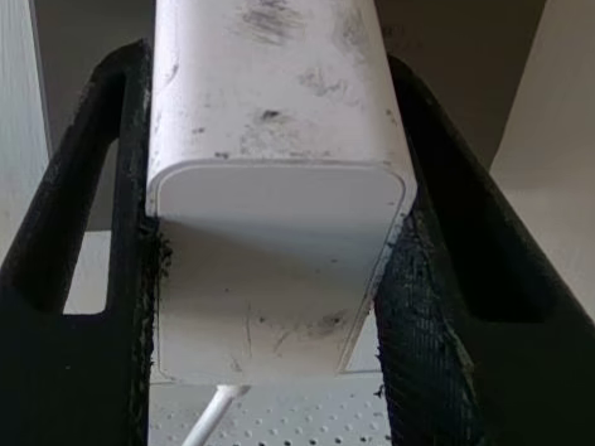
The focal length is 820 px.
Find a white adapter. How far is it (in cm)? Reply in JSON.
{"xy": [279, 155], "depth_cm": 9.0}
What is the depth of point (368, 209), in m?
0.09
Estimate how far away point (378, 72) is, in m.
0.10
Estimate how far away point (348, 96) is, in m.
0.10
